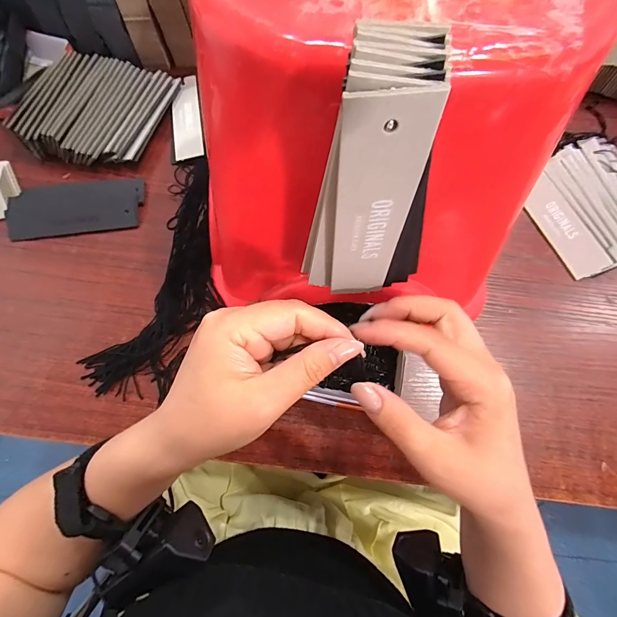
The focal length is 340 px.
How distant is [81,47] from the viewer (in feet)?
1.363

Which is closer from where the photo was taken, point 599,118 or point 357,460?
point 357,460

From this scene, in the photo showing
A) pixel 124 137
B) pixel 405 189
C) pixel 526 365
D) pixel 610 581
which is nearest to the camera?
pixel 405 189

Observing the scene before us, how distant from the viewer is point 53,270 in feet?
1.103

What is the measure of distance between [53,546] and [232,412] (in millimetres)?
180

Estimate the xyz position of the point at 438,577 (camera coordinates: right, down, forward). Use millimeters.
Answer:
(88, 182, 230)

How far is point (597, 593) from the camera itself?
860 mm

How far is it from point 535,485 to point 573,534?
913 millimetres

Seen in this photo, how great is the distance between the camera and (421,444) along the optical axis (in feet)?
0.516

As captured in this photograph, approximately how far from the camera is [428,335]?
0.168 metres

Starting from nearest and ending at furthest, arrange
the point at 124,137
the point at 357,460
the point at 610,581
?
the point at 357,460, the point at 124,137, the point at 610,581

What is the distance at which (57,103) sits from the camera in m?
0.365

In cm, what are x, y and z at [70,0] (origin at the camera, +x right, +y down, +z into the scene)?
(-26.1, -33.8, 37.1)

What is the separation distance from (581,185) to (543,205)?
0.042m

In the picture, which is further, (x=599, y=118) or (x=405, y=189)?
(x=599, y=118)

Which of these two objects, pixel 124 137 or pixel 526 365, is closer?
pixel 526 365

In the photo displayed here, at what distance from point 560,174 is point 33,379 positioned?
1.798ft

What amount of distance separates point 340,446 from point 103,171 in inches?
14.97

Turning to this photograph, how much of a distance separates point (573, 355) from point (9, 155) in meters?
0.628

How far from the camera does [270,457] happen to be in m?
0.282

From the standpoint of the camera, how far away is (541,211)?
35.2 centimetres

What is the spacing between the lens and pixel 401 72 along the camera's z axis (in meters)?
0.104

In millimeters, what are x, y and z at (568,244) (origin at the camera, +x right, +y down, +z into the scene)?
(259, -63, 337)
